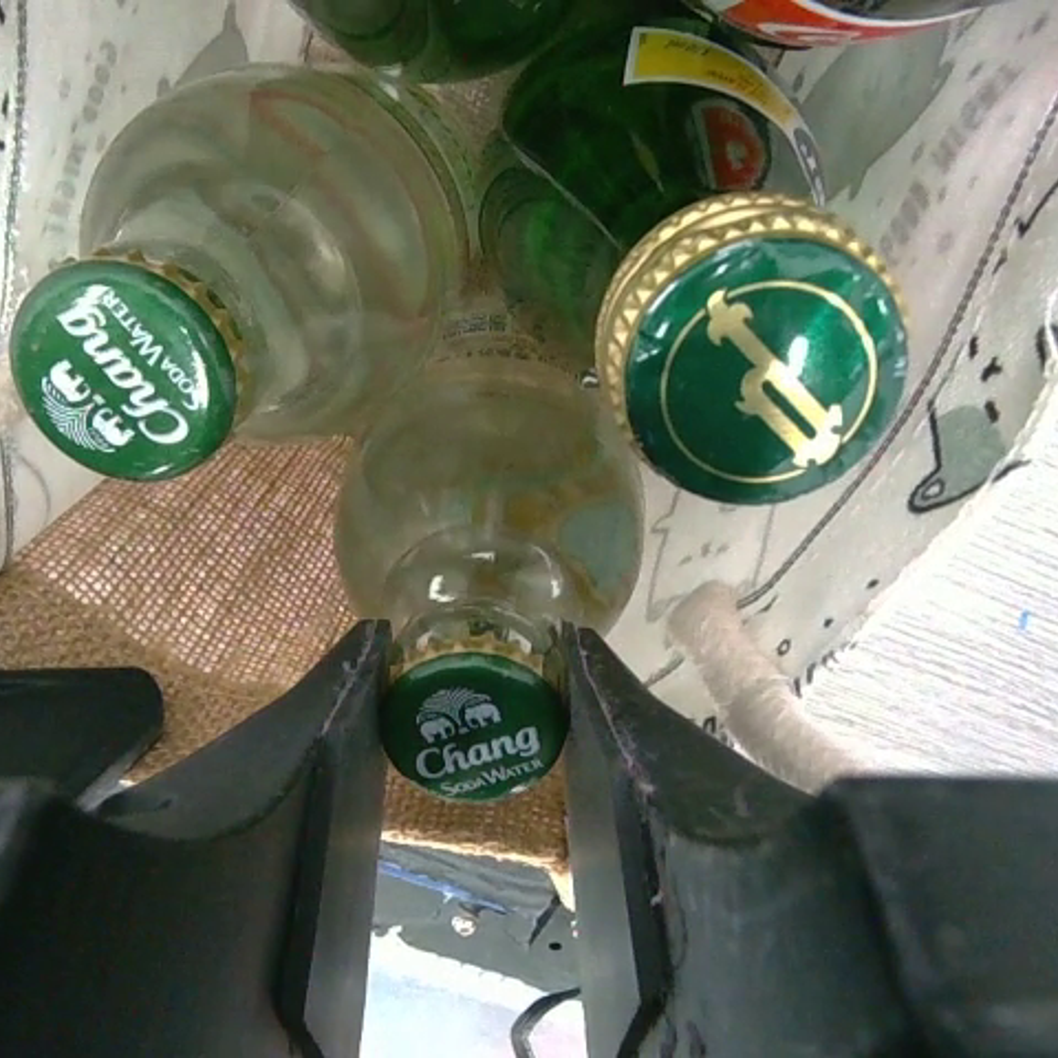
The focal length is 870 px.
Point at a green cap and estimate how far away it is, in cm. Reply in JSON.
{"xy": [124, 358], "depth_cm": 9.6}
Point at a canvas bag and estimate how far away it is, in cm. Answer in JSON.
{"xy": [1023, 153], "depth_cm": 12.1}
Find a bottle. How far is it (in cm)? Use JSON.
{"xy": [281, 243], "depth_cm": 11.5}
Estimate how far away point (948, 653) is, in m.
0.313
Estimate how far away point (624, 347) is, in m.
0.076
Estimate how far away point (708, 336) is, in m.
0.073
